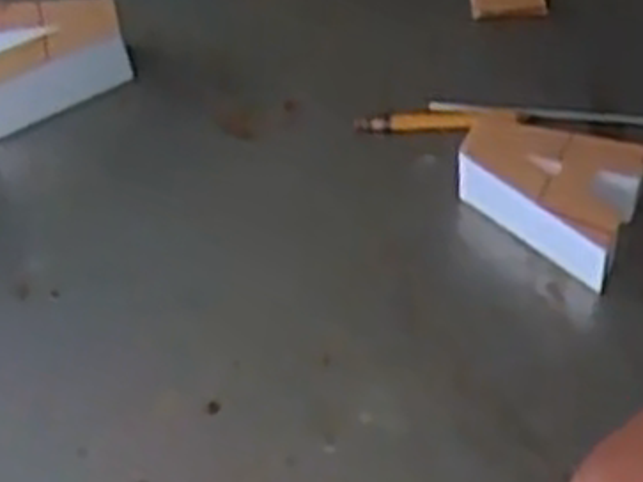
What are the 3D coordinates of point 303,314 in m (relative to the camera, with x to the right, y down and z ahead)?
(-0.008, 0.035, 0.655)

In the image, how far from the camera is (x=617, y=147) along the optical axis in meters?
0.63

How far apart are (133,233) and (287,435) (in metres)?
0.14

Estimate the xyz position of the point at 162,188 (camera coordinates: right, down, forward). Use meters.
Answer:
(-0.082, -0.027, 0.703)

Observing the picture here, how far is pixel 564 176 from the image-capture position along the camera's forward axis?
0.63m

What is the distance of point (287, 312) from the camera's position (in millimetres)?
656

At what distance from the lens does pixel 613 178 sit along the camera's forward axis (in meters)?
0.63

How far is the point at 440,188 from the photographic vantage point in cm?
68.2

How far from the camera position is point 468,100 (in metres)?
0.70

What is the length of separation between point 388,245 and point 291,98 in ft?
0.33

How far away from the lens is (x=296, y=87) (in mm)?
721

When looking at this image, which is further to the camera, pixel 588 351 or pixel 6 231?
pixel 6 231

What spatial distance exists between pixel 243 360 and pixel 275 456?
5.0 centimetres

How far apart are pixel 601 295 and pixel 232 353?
177 millimetres

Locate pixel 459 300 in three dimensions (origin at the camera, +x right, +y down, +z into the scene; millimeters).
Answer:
(67, 29, 653)

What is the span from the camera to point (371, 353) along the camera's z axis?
641 mm

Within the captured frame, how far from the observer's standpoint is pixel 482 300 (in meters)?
0.65

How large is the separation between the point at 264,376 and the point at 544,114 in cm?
20.2

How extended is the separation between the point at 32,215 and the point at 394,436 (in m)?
0.23

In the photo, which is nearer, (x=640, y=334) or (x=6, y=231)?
(x=640, y=334)
